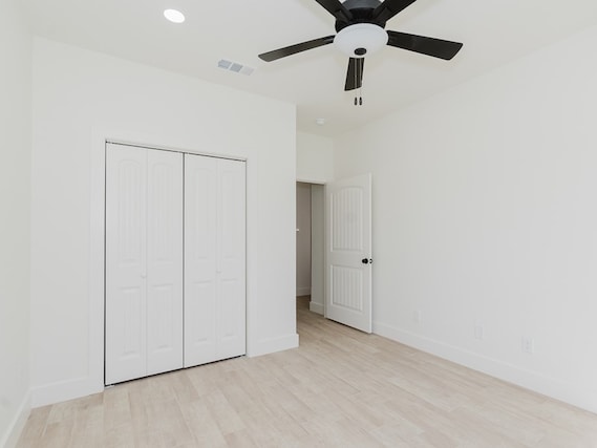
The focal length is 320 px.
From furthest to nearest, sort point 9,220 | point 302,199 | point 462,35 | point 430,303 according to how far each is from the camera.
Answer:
point 302,199, point 430,303, point 462,35, point 9,220

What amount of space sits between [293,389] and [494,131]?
2.94 metres

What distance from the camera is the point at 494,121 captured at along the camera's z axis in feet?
9.63

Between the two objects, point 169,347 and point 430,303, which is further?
point 430,303

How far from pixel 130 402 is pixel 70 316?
2.71 ft

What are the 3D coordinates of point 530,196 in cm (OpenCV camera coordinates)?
(198, -23, 269)

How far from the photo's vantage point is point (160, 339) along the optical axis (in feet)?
9.55

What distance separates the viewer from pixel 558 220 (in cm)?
251

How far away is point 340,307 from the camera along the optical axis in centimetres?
451

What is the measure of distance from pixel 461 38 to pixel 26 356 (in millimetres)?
4036

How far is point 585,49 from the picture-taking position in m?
2.38

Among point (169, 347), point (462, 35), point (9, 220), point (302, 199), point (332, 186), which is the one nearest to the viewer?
point (9, 220)

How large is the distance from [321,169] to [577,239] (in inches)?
124

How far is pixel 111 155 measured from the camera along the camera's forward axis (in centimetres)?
274

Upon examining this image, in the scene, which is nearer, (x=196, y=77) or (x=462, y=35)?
(x=462, y=35)

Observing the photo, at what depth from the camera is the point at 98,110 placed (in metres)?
2.66

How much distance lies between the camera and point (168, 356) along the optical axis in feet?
9.65

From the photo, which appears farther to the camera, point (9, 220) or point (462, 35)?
point (462, 35)

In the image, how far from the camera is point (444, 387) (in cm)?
266

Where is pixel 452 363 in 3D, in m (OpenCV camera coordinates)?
(1.55, 1.40, 3.17)

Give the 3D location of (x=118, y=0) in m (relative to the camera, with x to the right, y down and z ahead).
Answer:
(-1.19, -1.47, 2.08)

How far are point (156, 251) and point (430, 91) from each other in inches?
127

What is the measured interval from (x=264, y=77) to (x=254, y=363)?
283 centimetres
